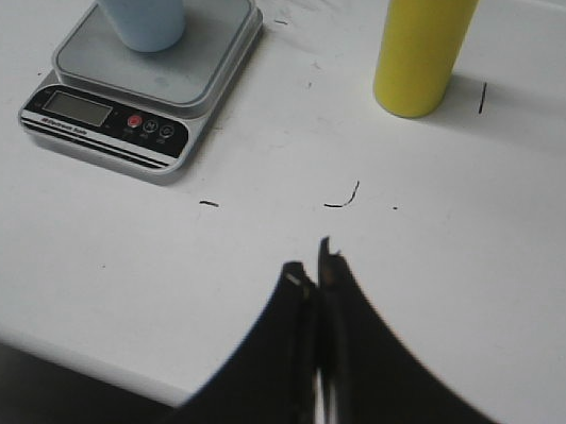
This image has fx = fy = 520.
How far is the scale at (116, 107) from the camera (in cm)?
46.6
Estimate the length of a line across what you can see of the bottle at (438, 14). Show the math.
Actual size ≈ 5.9 cm
Edges: (389, 1), (468, 22)
Size in the image = √((468 − 389)² + (22 − 1)²) = 82 px
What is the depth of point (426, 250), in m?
0.398
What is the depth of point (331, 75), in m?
0.493
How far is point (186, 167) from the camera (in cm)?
43.3
